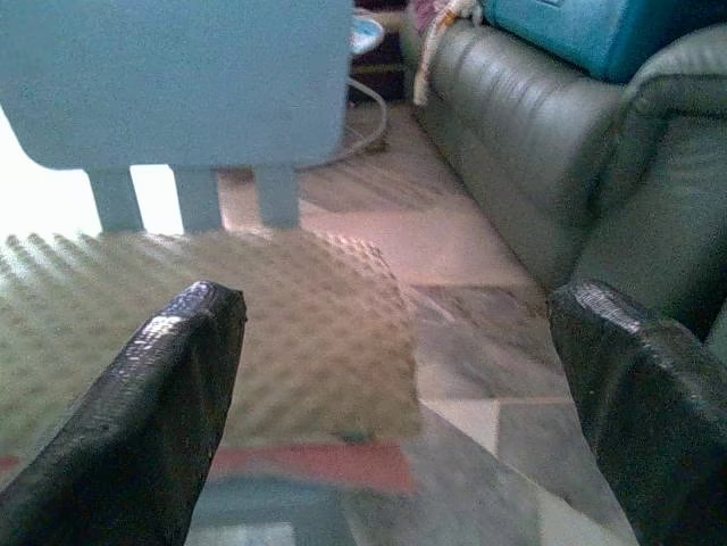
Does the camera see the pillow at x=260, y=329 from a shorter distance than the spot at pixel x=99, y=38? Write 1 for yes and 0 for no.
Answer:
1
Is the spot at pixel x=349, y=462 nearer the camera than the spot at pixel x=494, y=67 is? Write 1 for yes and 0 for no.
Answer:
1
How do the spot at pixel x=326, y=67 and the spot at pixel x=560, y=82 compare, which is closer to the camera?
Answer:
the spot at pixel x=326, y=67
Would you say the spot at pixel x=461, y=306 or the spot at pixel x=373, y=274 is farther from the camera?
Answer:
the spot at pixel x=461, y=306
